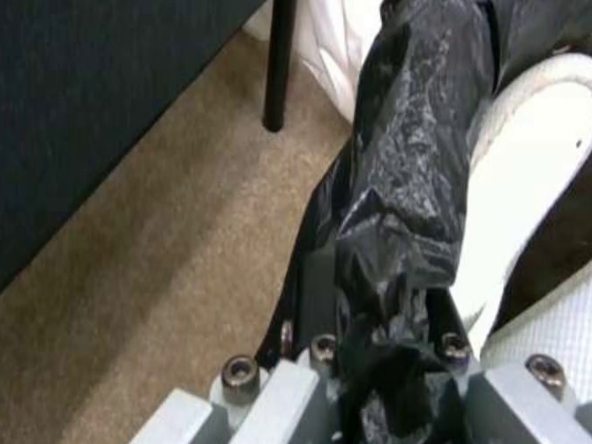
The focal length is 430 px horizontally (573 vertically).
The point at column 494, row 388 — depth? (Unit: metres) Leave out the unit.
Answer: 0.079
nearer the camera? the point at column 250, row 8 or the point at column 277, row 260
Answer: point at column 250, row 8
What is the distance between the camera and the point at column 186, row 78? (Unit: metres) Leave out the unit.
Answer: 0.281
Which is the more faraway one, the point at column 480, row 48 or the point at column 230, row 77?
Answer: point at column 230, row 77
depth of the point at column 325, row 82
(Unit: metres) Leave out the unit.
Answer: 0.535
